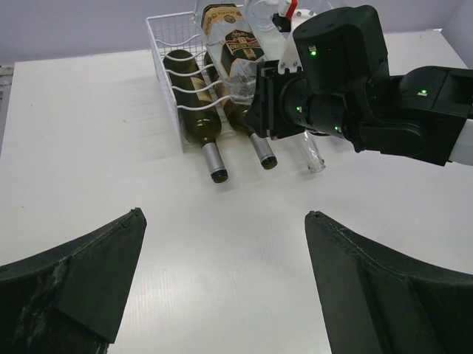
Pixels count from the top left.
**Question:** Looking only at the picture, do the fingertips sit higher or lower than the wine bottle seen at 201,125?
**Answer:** The fingertips are lower in the picture.

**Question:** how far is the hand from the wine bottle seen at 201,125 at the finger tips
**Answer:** Around 15.2 inches, I'd say.

